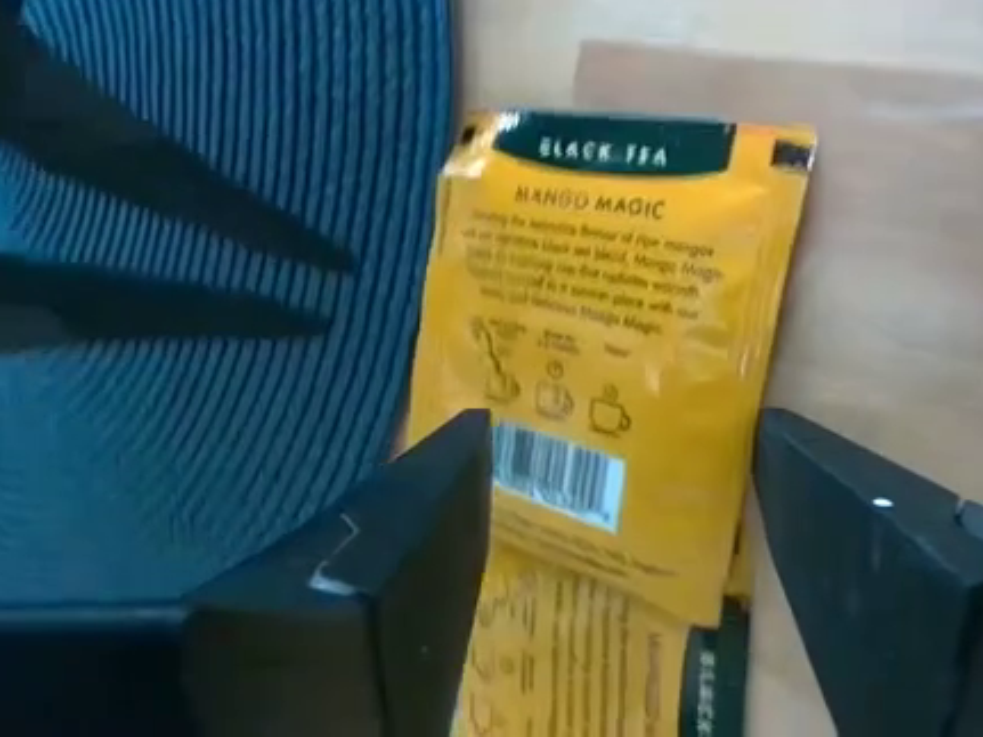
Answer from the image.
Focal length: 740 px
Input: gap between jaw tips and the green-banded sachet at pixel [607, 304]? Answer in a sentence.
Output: The gap between the jaw tips and the green-banded sachet at pixel [607, 304] is about 2.3 cm.
